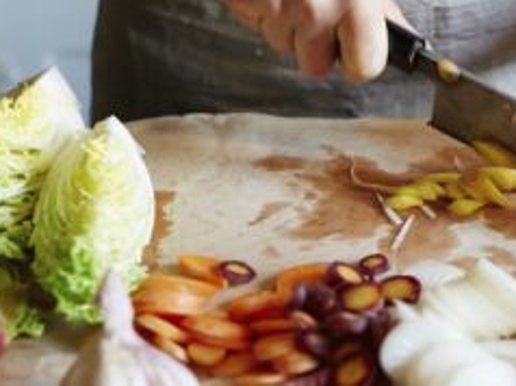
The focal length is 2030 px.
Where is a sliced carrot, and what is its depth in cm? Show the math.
Pixel: (178, 285)
Edges: (144, 280), (220, 289)
Size in the image = sqrt((220 - 144)^2 + (289 - 280)^2) = 77 px
Real size: about 4.0 cm
Distance = focal length * real size / size in the image = 2030 * 4.0 / 77 = 105.5 cm
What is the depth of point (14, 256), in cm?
107.9
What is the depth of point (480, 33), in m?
1.292
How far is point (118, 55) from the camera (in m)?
1.349
